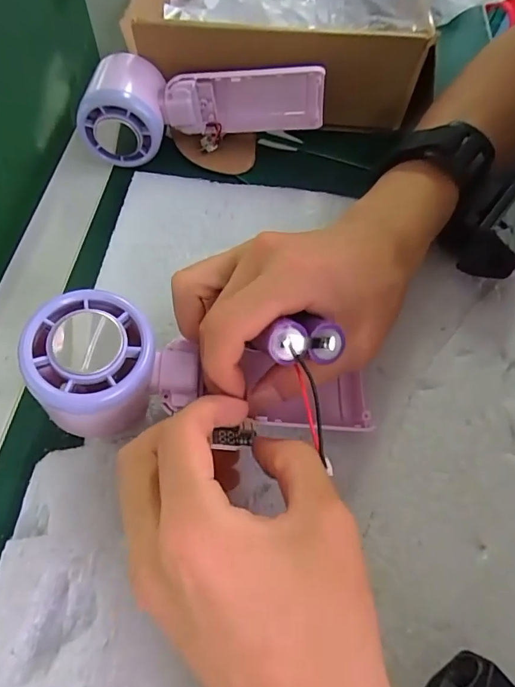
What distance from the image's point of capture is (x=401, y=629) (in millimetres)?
204

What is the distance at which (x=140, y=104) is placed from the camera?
0.931 feet

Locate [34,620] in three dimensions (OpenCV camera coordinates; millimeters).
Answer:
(-95, 118, 197)

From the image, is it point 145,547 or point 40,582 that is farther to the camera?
point 40,582

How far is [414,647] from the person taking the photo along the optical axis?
7.92 inches

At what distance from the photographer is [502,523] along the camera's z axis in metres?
0.224

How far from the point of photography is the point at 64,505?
0.703 ft

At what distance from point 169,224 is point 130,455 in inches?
6.50

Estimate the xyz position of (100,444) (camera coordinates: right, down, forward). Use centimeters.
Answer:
(-7.9, 5.0, 22.7)

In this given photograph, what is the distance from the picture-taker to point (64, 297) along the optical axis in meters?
0.200

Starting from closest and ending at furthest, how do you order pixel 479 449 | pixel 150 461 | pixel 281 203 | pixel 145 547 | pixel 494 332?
pixel 145 547 → pixel 150 461 → pixel 479 449 → pixel 494 332 → pixel 281 203

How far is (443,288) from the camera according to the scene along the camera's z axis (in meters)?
0.278

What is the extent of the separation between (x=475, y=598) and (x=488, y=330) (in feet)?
0.453

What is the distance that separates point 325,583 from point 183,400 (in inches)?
3.95

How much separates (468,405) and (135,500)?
178 mm

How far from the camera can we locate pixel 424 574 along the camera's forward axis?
0.214 meters

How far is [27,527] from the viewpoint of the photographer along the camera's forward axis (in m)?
0.213

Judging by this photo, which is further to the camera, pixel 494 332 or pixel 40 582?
pixel 494 332

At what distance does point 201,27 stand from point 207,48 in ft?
0.045

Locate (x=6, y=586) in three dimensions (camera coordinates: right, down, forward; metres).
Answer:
(-0.109, 0.104, 0.198)

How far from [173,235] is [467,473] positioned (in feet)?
0.703

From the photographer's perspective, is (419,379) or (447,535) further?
(419,379)

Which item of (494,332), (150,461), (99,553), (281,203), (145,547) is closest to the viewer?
(145,547)
